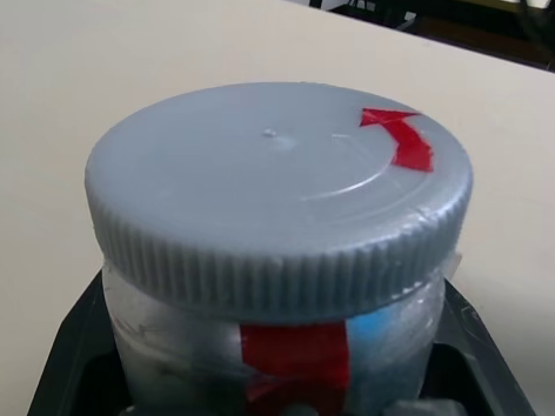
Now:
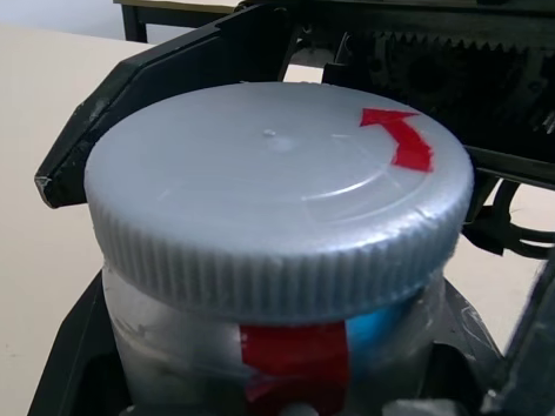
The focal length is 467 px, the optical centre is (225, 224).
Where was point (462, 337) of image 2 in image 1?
on the gripper
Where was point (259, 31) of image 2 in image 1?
out of view
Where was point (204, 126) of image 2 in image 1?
moved
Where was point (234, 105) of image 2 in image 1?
moved
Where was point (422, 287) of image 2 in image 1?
on the gripper
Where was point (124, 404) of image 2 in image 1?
on the gripper
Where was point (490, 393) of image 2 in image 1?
on the gripper
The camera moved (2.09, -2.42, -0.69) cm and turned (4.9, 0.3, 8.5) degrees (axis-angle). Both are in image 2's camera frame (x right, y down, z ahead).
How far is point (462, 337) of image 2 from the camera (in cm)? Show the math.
Same point in image 1: it moves with the camera, so can't triangulate
Depth: about 7.9 cm
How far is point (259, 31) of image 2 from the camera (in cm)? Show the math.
Same point in image 1: out of view, so can't triangulate
Depth: about 12.9 cm
